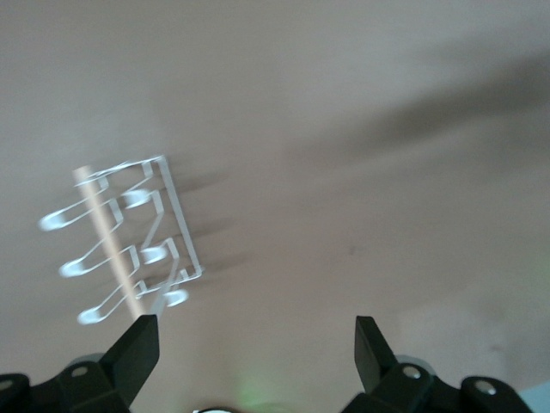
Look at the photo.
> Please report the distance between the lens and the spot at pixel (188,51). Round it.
about 54cm
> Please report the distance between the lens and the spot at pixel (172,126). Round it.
about 56cm
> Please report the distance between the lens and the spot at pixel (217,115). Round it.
about 57cm
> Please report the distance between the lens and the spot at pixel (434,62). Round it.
about 61cm
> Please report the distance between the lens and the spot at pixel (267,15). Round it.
about 55cm
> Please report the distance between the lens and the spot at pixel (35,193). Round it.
about 55cm
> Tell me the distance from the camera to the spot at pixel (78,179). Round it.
about 56cm
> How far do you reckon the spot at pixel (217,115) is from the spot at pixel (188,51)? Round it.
about 11cm
